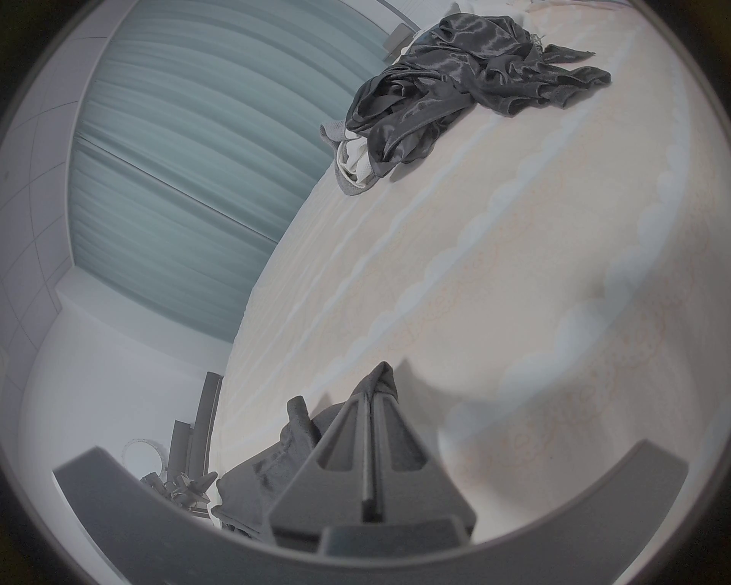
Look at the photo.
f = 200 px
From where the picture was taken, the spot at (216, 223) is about 1325 mm away.
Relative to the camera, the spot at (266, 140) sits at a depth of 1038 mm.
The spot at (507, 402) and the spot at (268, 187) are 1634 mm apart.
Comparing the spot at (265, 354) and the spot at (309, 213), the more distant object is the spot at (309, 213).
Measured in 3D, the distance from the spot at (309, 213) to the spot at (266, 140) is 970 mm.
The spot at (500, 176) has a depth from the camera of 103 mm.
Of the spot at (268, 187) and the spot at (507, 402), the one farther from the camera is the spot at (268, 187).
